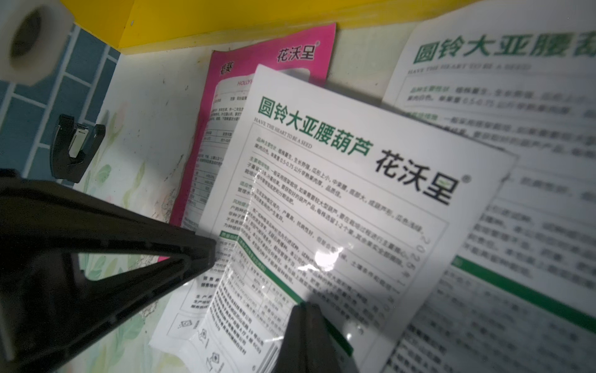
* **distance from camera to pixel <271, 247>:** 11 centimetres
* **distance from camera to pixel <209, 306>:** 13 centimetres
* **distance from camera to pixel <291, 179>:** 11 centimetres
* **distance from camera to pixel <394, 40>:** 10 centimetres
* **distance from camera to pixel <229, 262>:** 13 centimetres
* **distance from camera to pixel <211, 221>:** 14 centimetres
